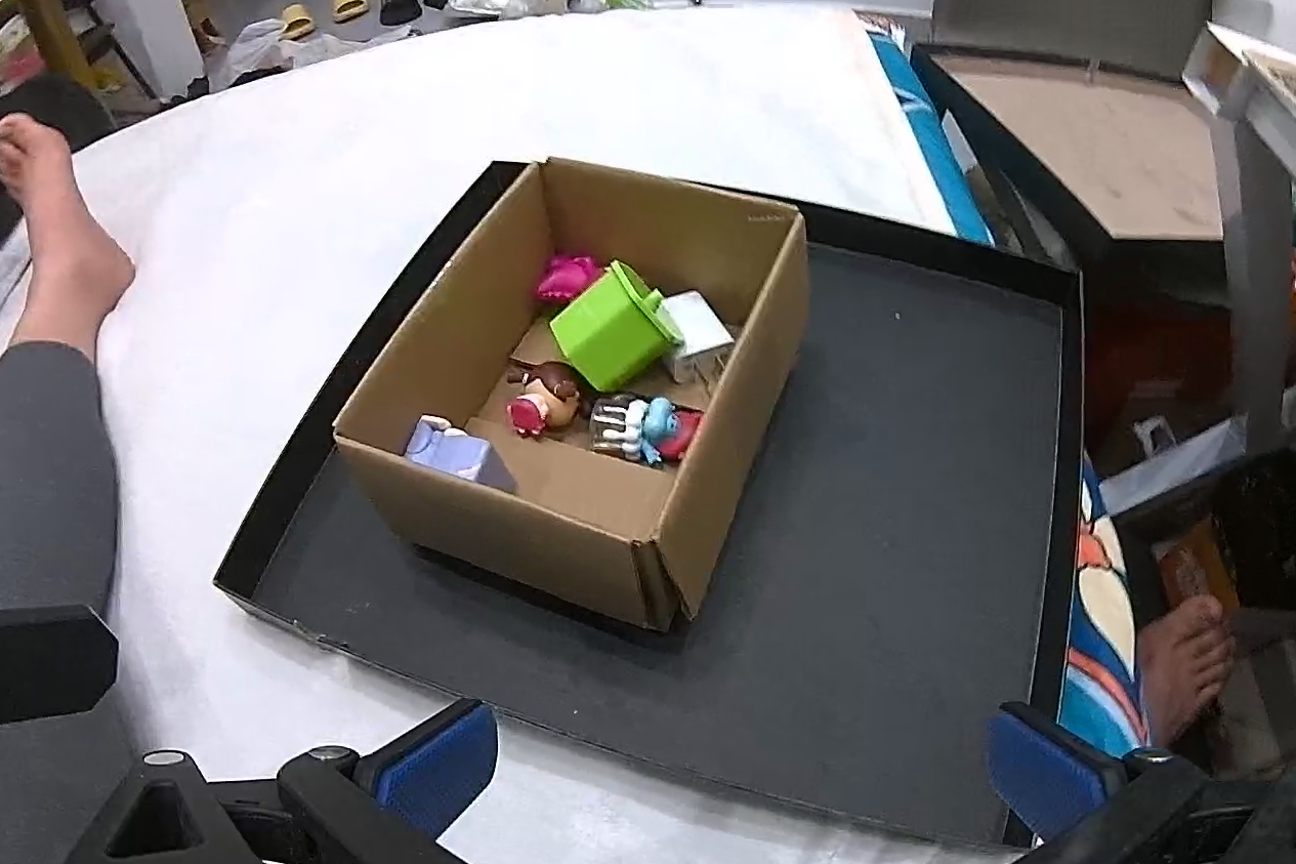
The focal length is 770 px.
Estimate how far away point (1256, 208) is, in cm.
36.7
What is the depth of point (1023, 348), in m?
0.46
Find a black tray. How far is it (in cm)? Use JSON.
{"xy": [872, 503], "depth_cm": 40.8}
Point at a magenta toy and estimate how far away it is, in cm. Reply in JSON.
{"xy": [567, 275], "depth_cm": 42.6}
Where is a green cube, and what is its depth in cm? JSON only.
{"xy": [608, 331], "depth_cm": 37.3}
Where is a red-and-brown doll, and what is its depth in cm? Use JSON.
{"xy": [544, 401], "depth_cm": 39.4}
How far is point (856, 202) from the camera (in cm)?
53.6
